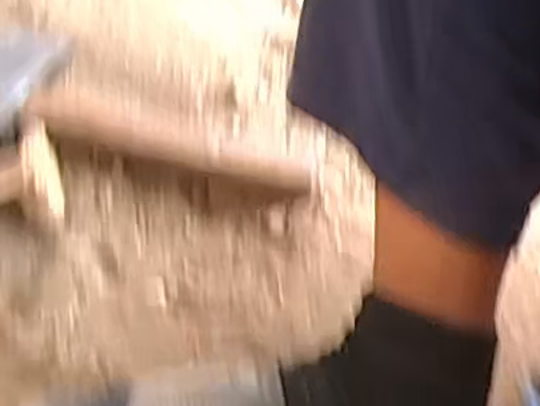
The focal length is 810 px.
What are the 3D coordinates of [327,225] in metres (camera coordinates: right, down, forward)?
(0.039, 0.015, 0.546)

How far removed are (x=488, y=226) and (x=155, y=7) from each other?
346mm

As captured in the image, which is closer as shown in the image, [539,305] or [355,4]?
[355,4]

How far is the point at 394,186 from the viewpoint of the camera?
38.3 centimetres

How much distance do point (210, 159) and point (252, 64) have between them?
87mm

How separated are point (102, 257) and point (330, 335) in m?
0.160

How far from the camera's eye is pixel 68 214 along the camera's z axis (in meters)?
0.543

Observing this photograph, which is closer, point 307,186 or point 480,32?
point 480,32

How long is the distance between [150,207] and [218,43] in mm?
142

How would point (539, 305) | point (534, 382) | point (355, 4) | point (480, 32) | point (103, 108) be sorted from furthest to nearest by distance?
point (103, 108) → point (539, 305) → point (355, 4) → point (480, 32) → point (534, 382)

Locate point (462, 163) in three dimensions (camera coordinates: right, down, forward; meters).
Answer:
(0.088, -0.018, 0.369)

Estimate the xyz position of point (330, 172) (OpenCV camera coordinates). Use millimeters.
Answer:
(41, -21, 554)

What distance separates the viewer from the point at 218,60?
0.602 metres

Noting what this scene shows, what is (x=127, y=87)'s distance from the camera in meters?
0.590

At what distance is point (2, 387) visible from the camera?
0.509 m

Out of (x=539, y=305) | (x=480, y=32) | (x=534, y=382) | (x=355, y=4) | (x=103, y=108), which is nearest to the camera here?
(x=534, y=382)

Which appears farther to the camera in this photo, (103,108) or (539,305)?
(103,108)

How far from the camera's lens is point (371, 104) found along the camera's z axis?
389 mm

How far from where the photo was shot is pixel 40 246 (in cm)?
53.9

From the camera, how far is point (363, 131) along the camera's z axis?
1.297 ft

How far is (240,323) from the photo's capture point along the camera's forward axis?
1.716ft

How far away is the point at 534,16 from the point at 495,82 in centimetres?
3.1

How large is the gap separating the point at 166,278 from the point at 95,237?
5.6 centimetres
